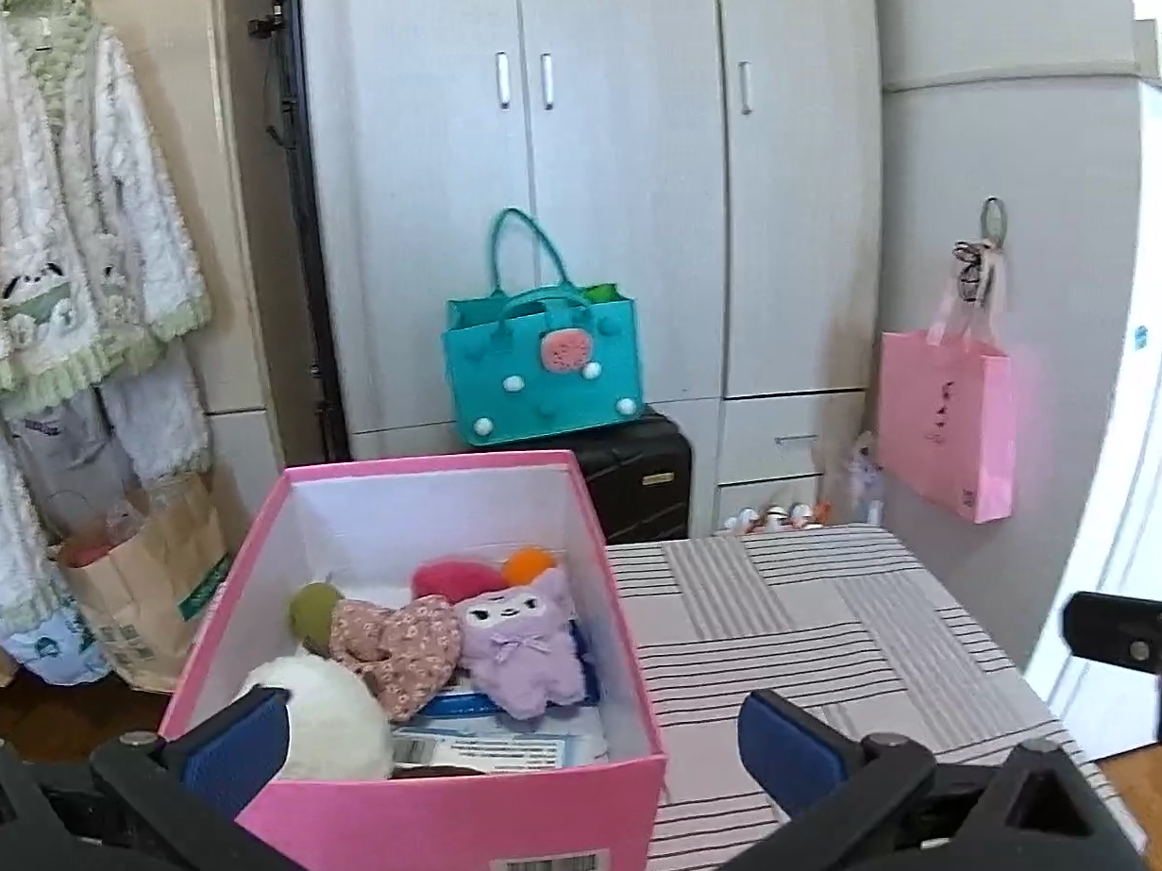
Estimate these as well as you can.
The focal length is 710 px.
The purple plush, as compared with the green ball near (311, 611), is found further to the right in the image.
Considering only the image's vertical axis, the way the purple plush lies from the pink box near (362, 523) is down.
the pink box near (362, 523) is the destination; in depth from the camera, the printed label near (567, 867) goes farther
Going from the printed label near (567, 867) to the purple plush near (520, 659) in camera left/right, up/down and forward/back terms: 0.7 inches left, 2.7 inches up and 4.7 inches forward.
